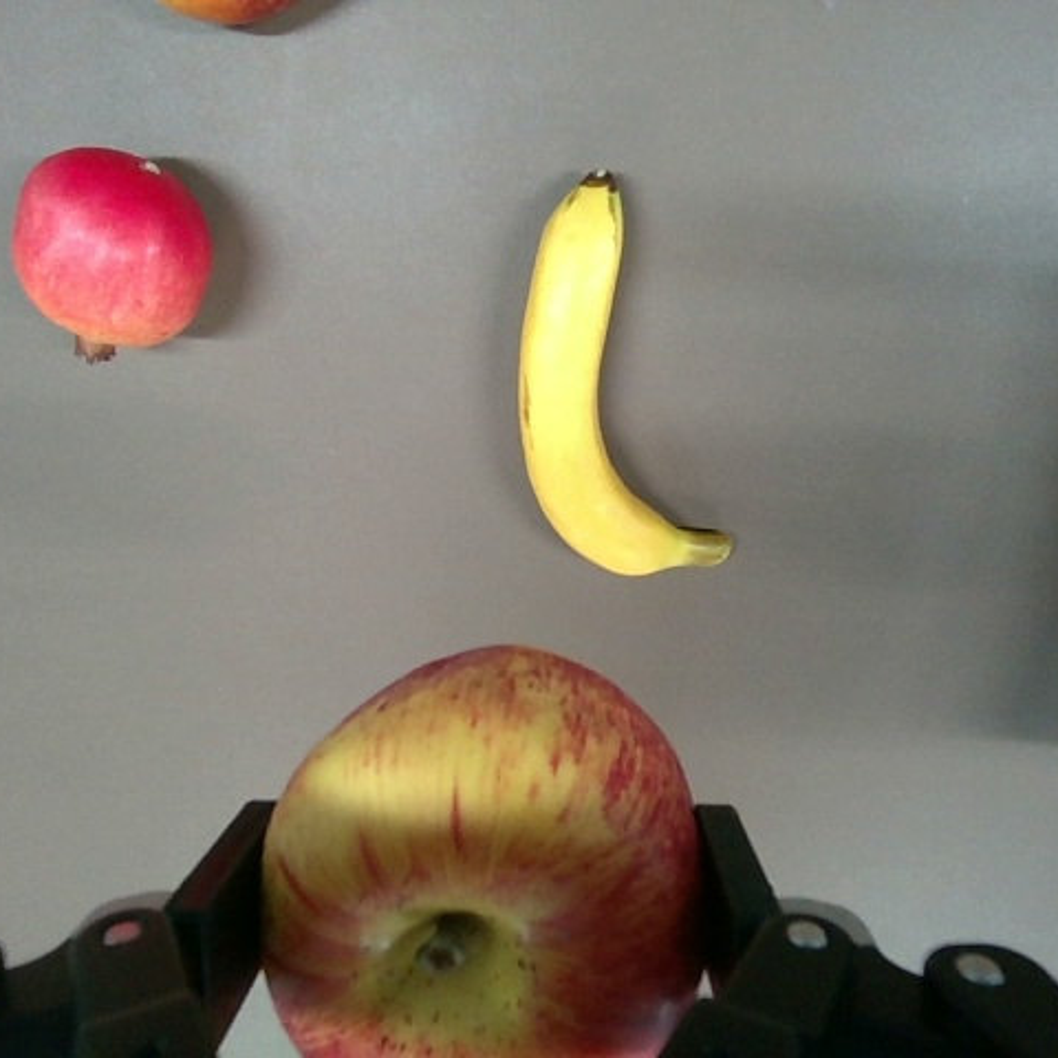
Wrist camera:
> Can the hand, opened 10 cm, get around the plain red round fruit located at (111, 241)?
Yes.
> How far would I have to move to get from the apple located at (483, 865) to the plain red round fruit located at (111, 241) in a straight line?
31.1 cm.
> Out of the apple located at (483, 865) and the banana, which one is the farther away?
The banana.
